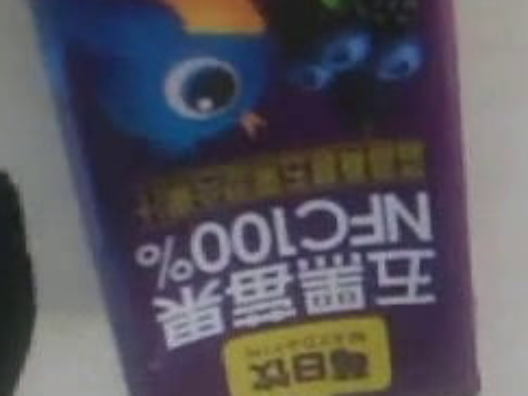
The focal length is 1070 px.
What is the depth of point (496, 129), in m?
0.171
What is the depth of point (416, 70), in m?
0.126
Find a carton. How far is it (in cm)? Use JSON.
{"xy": [237, 138], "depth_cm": 12.7}
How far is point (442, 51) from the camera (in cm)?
12.6
